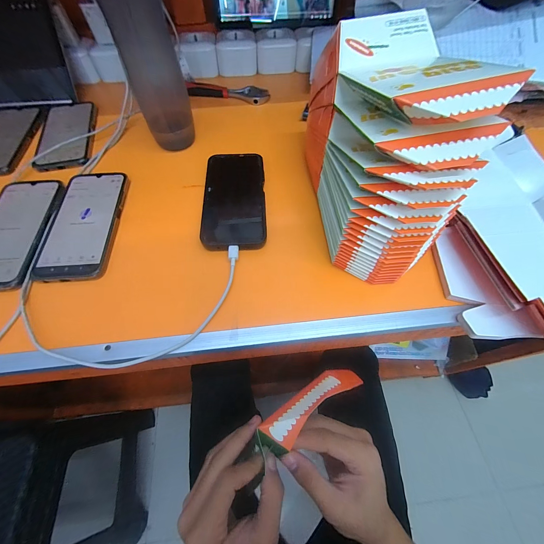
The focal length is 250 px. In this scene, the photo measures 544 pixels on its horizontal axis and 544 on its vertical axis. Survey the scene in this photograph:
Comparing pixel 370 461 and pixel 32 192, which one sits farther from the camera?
pixel 32 192

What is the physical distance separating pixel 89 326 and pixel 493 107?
43.4 cm

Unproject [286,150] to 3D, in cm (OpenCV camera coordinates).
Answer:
(2.2, -18.8, 38.8)

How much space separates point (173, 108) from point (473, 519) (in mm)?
1471

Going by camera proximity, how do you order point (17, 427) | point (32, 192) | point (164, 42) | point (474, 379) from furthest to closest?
1. point (474, 379)
2. point (17, 427)
3. point (32, 192)
4. point (164, 42)

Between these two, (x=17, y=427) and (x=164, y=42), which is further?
(x=17, y=427)

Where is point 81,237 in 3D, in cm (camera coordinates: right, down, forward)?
(-23.4, -4.2, 29.9)

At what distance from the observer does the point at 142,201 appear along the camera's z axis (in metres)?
0.338

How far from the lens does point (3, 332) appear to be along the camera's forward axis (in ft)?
0.797

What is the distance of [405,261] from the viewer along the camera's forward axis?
0.835 feet

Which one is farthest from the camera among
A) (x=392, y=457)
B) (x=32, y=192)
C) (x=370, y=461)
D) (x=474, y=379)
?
(x=474, y=379)

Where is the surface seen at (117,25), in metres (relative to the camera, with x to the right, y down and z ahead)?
(-0.169, -0.268, 0.272)

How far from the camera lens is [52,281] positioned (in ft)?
0.889

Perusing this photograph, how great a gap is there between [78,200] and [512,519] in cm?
147.9

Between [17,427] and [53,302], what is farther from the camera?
[17,427]

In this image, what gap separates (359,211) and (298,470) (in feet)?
0.784

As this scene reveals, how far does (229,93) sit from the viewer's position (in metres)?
0.473

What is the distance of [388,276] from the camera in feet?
0.883

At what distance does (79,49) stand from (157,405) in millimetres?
924

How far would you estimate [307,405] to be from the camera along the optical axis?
0.241 m

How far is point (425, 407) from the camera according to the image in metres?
1.041

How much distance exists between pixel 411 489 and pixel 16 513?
3.971ft

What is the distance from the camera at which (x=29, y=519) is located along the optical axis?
0.435m
